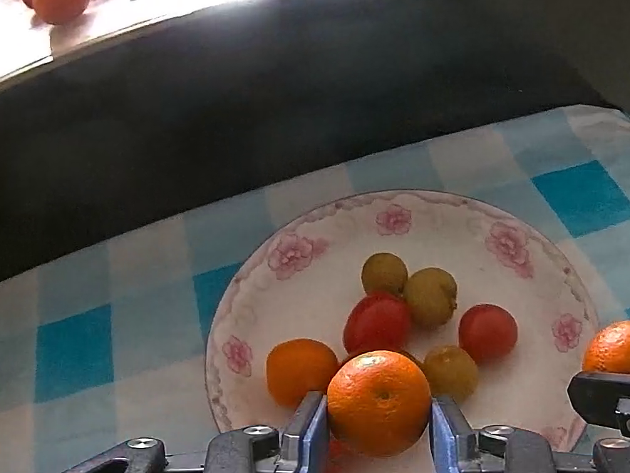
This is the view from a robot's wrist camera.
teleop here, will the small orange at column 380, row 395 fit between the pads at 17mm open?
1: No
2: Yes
1: No
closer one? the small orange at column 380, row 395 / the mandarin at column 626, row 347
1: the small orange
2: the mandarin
1: the small orange
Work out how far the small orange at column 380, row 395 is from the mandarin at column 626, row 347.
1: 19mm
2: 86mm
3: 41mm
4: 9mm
2: 86mm
